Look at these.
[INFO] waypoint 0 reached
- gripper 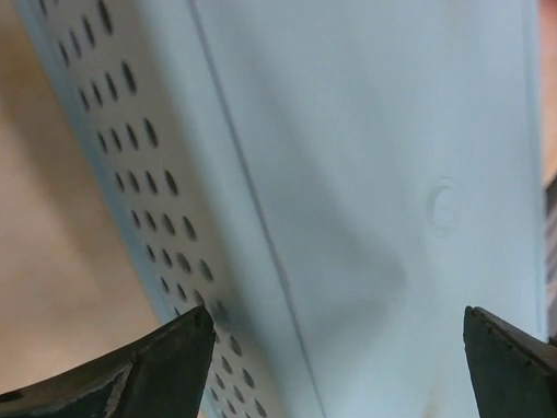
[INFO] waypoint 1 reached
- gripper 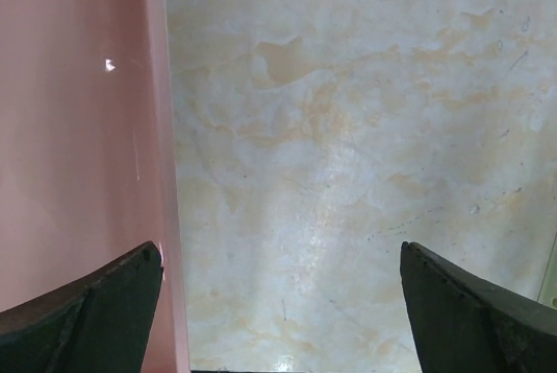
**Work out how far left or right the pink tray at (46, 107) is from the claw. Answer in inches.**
Left by 5.6 inches

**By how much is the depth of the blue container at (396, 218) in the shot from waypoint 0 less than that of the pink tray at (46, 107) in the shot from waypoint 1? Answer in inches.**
3.3 inches

